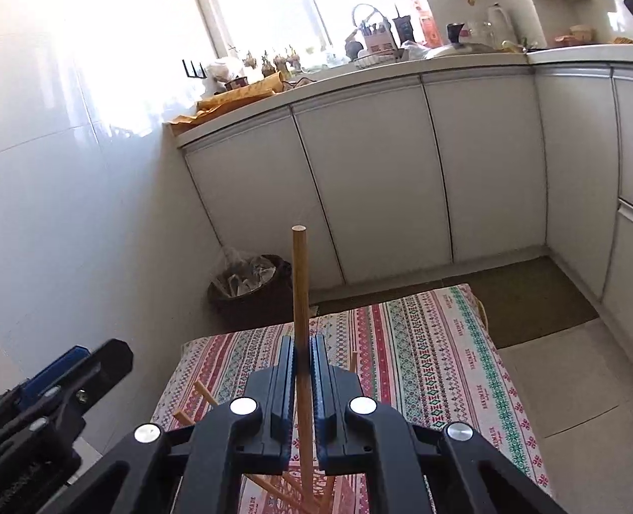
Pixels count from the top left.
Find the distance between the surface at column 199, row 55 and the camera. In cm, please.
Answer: 116.3cm.
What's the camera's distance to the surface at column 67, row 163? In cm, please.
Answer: 48.1cm.
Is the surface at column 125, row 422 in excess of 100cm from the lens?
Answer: No.
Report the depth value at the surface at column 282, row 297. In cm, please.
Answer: 93.4cm.
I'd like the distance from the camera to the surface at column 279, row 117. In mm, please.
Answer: 873mm.
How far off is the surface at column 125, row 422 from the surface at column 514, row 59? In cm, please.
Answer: 142.1cm.
